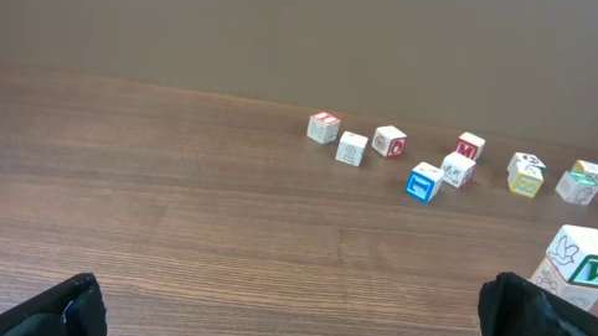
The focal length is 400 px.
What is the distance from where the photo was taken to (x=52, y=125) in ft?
1.525

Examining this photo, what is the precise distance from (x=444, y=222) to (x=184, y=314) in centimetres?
27.9

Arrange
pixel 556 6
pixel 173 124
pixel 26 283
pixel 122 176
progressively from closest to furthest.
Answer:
pixel 26 283
pixel 122 176
pixel 173 124
pixel 556 6

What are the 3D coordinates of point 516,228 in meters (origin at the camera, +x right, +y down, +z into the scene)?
(0.240, 0.067, 0.444)

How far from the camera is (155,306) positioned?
0.287 m

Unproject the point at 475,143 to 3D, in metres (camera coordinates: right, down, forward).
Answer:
(0.240, -0.034, 0.544)

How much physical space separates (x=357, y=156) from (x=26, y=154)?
362 millimetres

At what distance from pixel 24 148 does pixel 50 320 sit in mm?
420

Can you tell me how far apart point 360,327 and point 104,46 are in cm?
52.3

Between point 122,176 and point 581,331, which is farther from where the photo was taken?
point 122,176

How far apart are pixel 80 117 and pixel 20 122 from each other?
62 millimetres

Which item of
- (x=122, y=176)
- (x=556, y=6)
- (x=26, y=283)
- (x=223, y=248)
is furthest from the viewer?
(x=556, y=6)

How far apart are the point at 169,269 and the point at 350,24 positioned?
1.360ft

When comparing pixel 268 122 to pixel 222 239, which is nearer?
pixel 222 239

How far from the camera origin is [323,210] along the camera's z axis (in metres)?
0.414

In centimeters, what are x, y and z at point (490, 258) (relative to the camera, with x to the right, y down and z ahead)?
(18.6, 8.8, 39.3)

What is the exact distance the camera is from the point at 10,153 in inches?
16.07

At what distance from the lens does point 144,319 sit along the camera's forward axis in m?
0.277

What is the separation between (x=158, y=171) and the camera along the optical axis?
1.390ft

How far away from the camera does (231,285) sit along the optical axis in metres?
0.314

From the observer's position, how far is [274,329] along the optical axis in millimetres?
289

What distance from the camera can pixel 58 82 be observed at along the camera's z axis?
56.2cm
